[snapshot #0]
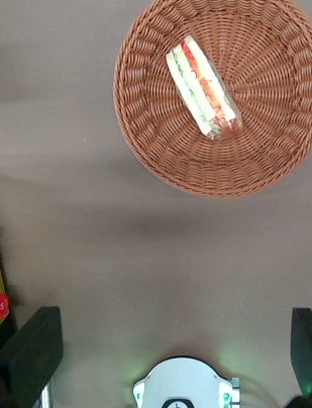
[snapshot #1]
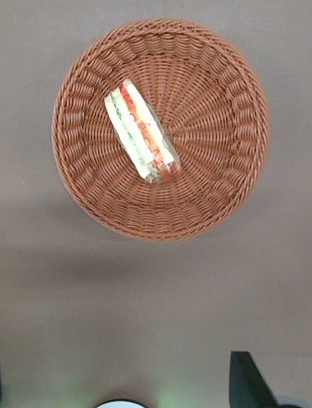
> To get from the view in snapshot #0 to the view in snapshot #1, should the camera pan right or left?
Right
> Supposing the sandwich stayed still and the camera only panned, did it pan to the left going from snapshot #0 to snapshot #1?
No
